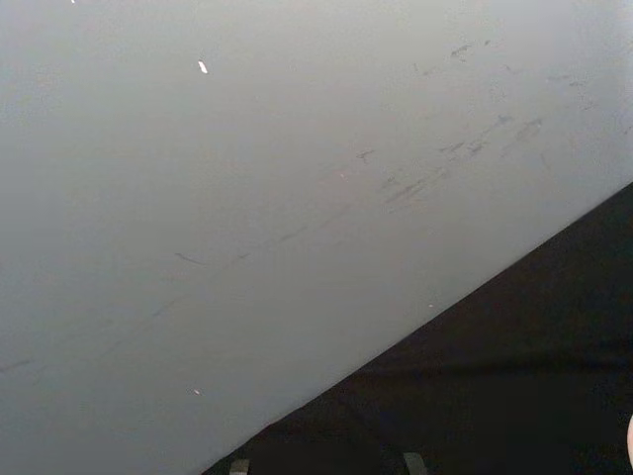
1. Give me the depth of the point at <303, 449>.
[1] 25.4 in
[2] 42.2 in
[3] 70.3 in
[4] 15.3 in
4
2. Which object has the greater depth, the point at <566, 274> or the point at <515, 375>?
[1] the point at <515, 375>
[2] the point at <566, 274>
2
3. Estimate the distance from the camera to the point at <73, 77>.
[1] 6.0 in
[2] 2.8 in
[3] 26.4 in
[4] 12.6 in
4
